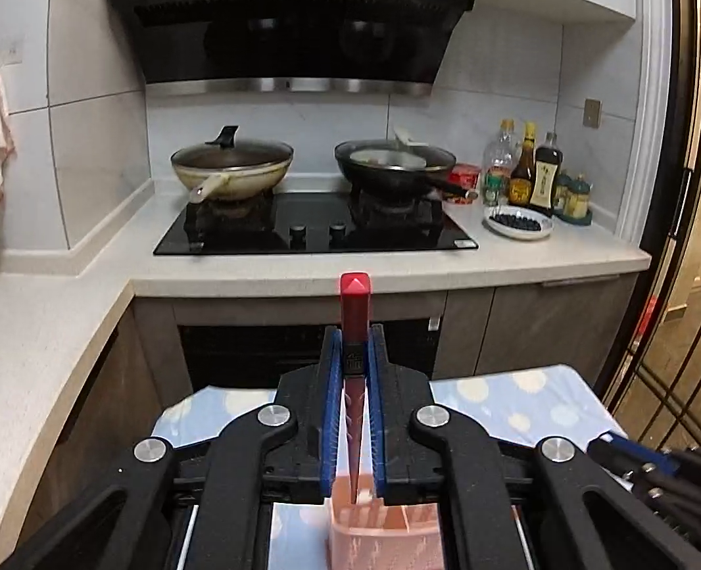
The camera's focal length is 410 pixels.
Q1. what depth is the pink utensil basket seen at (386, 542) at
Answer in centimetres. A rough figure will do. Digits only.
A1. 28

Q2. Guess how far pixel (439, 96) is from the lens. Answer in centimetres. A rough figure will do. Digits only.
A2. 120

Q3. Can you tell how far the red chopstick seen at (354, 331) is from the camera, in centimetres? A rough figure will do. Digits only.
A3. 11

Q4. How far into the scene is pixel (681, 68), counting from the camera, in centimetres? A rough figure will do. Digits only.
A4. 69

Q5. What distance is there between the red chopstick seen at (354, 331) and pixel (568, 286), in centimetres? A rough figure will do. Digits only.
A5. 97

